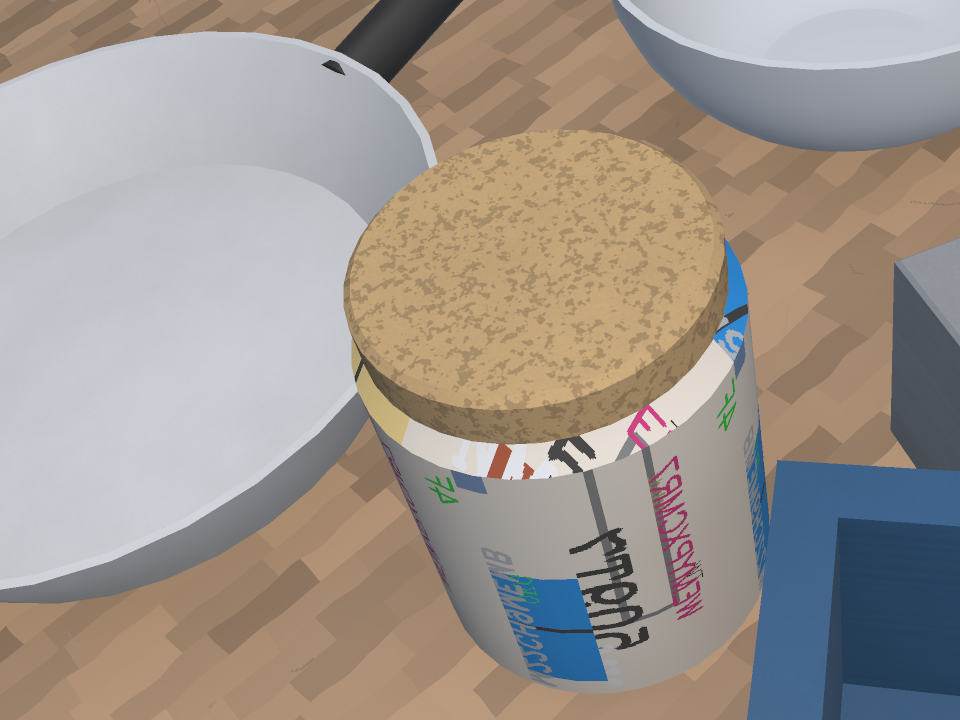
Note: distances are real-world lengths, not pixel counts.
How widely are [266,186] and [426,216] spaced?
8.52 inches

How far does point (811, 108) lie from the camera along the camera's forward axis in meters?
0.393

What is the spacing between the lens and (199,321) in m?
0.458

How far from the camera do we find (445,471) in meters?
0.275

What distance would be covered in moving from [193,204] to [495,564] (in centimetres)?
25.2

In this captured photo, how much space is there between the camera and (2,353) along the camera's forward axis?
0.469 m

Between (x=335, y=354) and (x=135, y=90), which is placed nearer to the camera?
(x=335, y=354)

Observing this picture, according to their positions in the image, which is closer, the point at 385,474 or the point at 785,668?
the point at 785,668

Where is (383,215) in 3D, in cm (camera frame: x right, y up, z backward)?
(-2.1, 3.2, -29.8)

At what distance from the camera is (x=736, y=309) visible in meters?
0.282

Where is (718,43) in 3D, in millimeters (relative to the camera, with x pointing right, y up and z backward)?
(86, 114, -486)

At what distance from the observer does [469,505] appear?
0.282m

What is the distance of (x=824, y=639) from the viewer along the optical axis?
10.12 inches

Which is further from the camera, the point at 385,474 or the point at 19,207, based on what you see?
the point at 19,207

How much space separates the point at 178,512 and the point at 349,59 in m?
0.169

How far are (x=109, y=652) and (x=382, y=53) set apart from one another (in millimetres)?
222

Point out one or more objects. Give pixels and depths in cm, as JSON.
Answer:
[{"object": "jar", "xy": [569, 403], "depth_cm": 25.6}]

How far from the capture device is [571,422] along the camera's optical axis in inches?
10.24
